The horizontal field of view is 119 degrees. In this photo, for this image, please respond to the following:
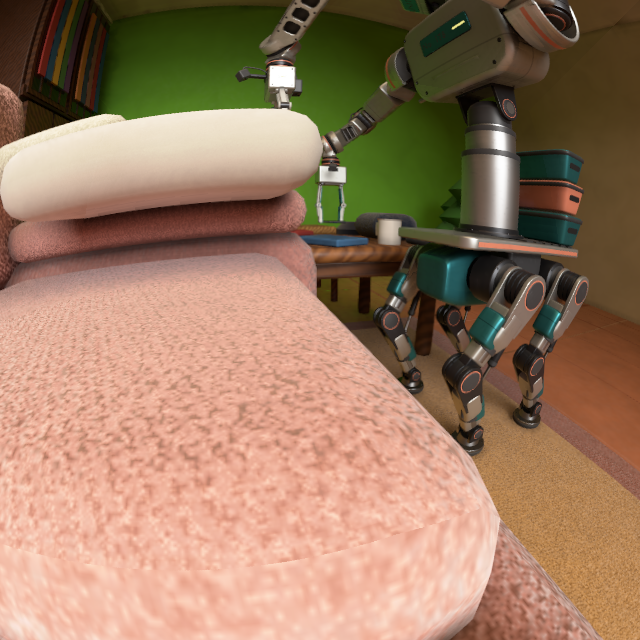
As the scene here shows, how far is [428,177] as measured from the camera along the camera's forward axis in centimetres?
288.1

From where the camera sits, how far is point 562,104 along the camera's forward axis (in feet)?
6.286

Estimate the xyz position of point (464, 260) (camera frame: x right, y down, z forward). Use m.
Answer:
(0.332, -0.137, 0.649)

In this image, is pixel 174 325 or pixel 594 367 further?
pixel 594 367

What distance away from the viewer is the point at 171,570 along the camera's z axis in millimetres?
64

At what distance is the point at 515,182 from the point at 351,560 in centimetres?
81.8

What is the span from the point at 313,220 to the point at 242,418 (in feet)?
9.158

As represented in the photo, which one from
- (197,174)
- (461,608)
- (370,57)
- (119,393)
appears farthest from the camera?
(370,57)

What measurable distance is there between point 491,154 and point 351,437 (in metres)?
0.754

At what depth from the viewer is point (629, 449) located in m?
0.571

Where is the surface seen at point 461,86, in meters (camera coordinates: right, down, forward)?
(0.354, -0.585, 0.563)

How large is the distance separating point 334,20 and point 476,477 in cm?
365.0

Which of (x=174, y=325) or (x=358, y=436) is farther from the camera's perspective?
(x=174, y=325)

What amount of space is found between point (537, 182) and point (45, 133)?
3.676 feet

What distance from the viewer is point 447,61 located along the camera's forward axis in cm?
54.8

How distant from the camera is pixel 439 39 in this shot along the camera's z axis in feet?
1.713

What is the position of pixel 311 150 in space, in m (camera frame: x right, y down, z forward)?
(-0.012, -0.233, 0.381)

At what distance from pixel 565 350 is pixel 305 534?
180.0 cm

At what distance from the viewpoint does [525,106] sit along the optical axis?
238.4cm

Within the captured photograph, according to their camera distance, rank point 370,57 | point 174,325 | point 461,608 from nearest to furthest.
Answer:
point 461,608 < point 174,325 < point 370,57

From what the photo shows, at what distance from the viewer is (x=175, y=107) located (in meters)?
2.068

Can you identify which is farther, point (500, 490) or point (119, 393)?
point (500, 490)

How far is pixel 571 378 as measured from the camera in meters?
1.028
